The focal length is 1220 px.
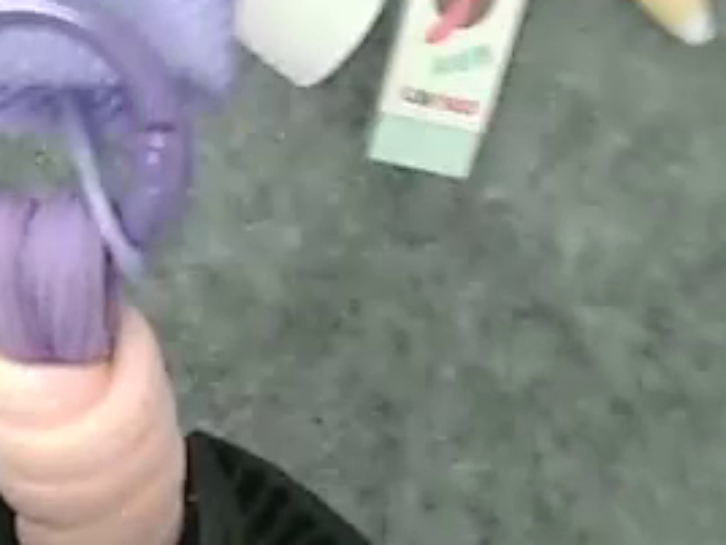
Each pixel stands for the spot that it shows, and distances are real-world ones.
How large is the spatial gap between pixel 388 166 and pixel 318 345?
0.107 ft

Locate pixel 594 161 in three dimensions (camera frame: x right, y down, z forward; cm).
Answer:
(3.9, -1.9, 21.6)

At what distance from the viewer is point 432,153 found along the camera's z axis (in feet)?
0.63

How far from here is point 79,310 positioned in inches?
3.65

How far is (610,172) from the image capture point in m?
0.22

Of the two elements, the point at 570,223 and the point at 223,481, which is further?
the point at 570,223

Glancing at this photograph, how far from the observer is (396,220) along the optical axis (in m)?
0.21

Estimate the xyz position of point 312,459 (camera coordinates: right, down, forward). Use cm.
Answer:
(-0.9, 3.3, 21.6)

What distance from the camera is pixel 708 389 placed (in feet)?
0.78

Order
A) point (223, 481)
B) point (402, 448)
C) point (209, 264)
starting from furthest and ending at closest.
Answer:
point (402, 448)
point (209, 264)
point (223, 481)

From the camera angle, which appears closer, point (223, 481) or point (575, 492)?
point (223, 481)

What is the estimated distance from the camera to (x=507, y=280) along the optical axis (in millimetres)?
218

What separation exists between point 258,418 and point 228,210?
38 mm

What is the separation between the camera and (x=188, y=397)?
8.08 inches

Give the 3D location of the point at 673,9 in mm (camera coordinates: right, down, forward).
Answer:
(49, -42, 206)

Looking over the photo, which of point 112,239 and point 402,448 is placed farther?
point 402,448

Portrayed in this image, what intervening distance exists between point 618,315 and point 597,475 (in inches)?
1.22

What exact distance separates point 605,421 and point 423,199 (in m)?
0.06

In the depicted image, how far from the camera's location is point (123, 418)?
0.10m

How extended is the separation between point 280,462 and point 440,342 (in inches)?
1.37

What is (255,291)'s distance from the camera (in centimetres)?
20.4

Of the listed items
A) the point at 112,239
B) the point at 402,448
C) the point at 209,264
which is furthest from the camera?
the point at 402,448
